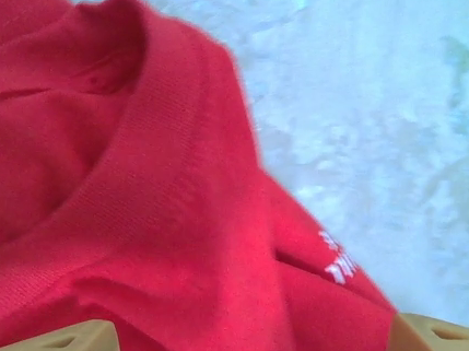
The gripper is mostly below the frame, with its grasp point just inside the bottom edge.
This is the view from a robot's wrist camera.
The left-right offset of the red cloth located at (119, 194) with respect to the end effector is 4 centimetres to the left.
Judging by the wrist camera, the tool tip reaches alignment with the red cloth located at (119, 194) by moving up.
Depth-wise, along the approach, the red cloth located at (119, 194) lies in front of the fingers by 4 centimetres.
